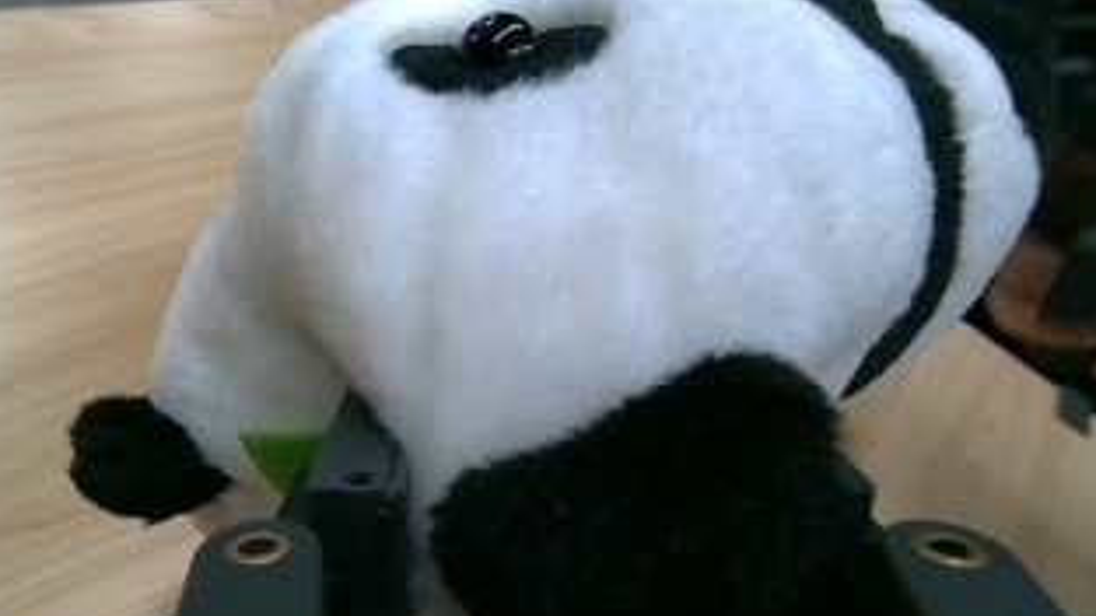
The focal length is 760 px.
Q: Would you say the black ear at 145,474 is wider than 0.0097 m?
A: yes
